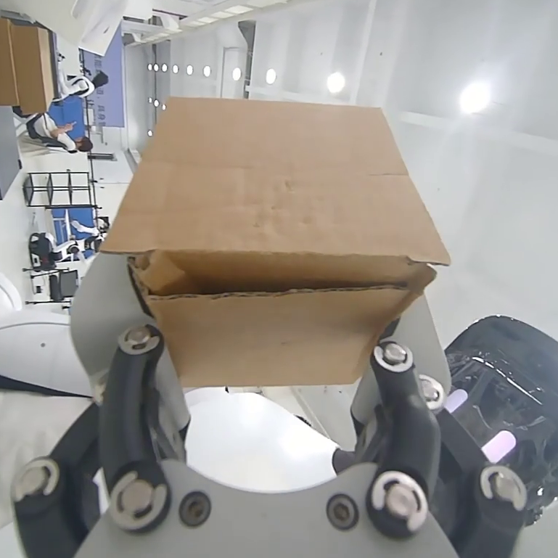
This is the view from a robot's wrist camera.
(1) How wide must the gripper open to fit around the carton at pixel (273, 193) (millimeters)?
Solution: 81 millimeters
